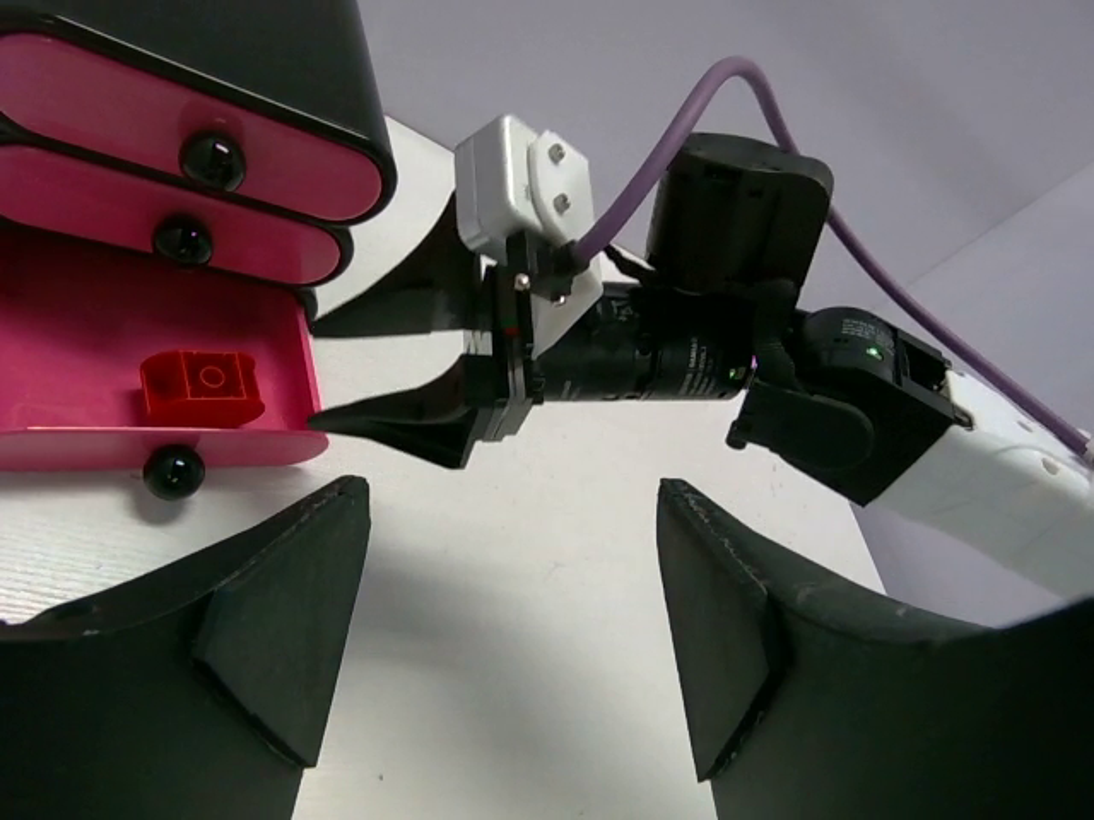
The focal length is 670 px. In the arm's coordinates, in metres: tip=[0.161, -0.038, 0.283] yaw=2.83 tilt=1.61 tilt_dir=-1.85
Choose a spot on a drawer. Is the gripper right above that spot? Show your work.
Drawer: at (70, 94)
Going straight down, the gripper lands at: (165, 760)
Error right in the picture ≈ -0.158 m
Error up in the picture ≈ 0.207 m
Picture right, in the arm's axes = (cos(yaw), sin(yaw)) = (cos(2.83), sin(2.83)) = (-0.952, 0.307)
Picture up, in the arm's axes = (-sin(yaw), cos(yaw)) = (-0.307, -0.952)
Move = error right * picture right + error up * picture up = -0.158 * (-0.952, 0.307) + 0.207 * (-0.307, -0.952) = (0.087, -0.246) m
Goal = tip + move = (0.161, -0.038) + (0.087, -0.246) = (0.248, -0.284) m
Distance to move = sqrt(0.087^2 + (-0.246)^2) = 0.261 m
Lined up (within 0.02 m)? 0.261 >= 0.02, so no
